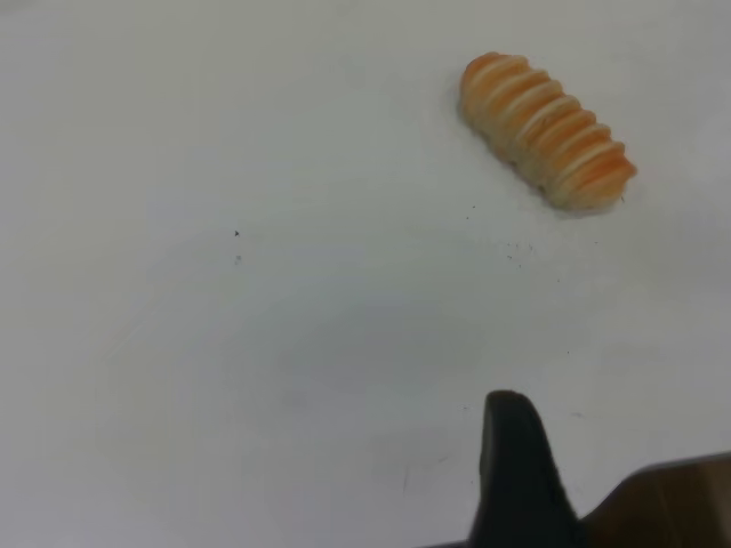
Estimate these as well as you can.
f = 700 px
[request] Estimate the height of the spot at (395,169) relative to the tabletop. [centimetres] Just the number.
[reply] 0
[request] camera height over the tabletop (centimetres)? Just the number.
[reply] 42
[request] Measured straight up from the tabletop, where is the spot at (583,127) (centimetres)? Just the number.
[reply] 4
